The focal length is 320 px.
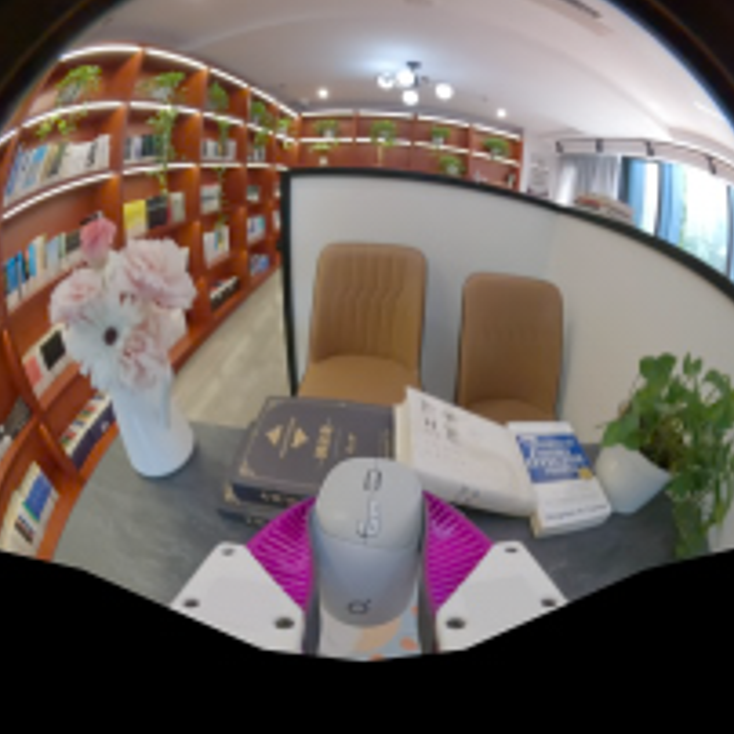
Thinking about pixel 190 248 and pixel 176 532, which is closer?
pixel 176 532

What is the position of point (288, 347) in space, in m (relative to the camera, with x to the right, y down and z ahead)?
(-0.370, -0.096, 1.478)

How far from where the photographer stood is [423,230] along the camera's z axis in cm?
115.3

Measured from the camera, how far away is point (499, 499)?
0.347 meters

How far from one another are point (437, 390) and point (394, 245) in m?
0.730

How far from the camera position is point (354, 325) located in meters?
1.208

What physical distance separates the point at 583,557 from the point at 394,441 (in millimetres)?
336

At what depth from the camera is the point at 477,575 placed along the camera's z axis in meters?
0.077

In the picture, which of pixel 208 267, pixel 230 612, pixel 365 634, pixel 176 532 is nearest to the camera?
pixel 230 612

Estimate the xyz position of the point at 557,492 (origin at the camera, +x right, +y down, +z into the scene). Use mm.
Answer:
(277, 180, 372)

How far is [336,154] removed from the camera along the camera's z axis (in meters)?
3.580

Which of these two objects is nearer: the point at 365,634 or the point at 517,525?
the point at 365,634

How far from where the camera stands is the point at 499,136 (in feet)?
10.355

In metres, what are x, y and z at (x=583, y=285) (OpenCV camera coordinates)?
(0.776, -0.298, 0.917)

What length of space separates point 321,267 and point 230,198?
214.8cm

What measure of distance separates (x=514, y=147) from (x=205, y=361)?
14.823ft

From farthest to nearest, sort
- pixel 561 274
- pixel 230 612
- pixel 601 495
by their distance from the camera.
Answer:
pixel 561 274 > pixel 601 495 > pixel 230 612

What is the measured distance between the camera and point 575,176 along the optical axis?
2.754 metres

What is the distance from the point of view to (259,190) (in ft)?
10.205

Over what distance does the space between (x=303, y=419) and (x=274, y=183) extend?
378.5cm

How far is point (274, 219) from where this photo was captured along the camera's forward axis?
358.4cm

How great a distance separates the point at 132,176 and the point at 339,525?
2175 millimetres

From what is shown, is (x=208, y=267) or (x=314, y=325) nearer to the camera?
(x=314, y=325)
